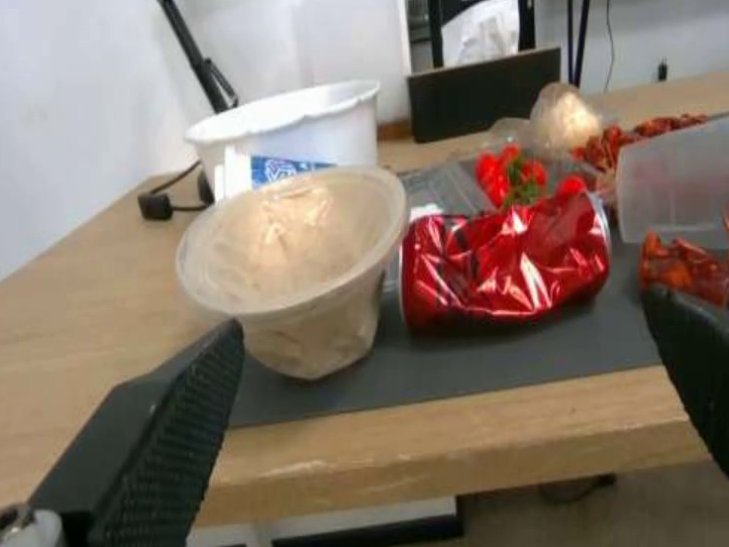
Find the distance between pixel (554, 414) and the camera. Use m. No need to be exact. 0.23 metres from the camera.
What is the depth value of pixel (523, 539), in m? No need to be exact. Close to 1.06 metres.
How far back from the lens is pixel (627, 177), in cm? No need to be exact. Looks like 33 centimetres.
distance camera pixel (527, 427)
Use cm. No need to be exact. The depth is 23 centimetres.
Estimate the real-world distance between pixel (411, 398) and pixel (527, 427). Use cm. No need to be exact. Around 6 centimetres, point to point.
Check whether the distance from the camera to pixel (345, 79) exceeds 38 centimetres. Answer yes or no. yes
